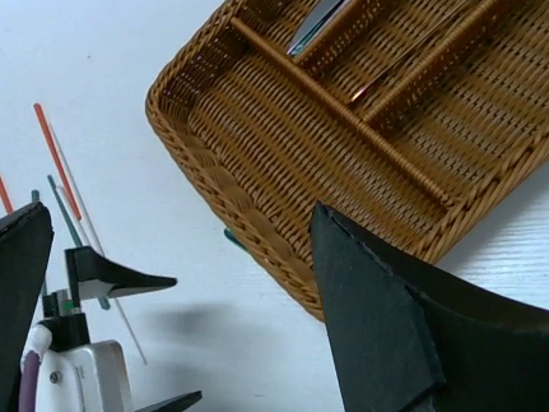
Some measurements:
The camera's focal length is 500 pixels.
Prompt: Looking at the gripper, is the tray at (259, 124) off to its left or its right?
Response: right

Prompt: How far forward until the jaws are level with the tray (cm)? Leave out the unit.
Response: 25.4

